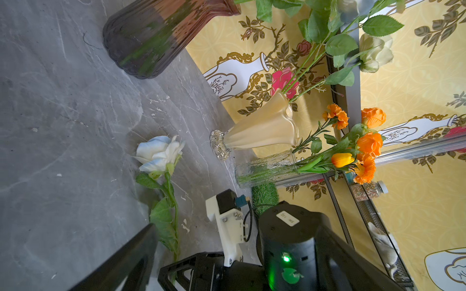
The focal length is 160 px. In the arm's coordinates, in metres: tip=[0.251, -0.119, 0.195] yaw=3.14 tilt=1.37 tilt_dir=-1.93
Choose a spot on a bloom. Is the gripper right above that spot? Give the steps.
Bloom: pixel (159, 153)
Where the gripper would land: (76, 255)
Offset right in the image ≈ 0.022 m
Offset up in the image ≈ 0.118 m
Image right, in the arm's axes = (cos(yaw), sin(yaw)) = (cos(3.14), sin(3.14)) = (-1.000, 0.002)
Image up, in the arm's axes = (-sin(yaw), cos(yaw)) = (-0.002, -1.000)
Move = offset right × image right + offset up × image up = 0.022 × (-1.000, 0.002) + 0.118 × (-0.002, -1.000) = (-0.022, -0.118) m
Target = tip + move = (0.251, -0.119) + (-0.022, -0.118) = (0.229, -0.237) m
Distance to move = √((-0.022)² + (-0.118)²) = 0.120 m
Lined up (within 0.02 m)? 0.120 ≥ 0.02, so no
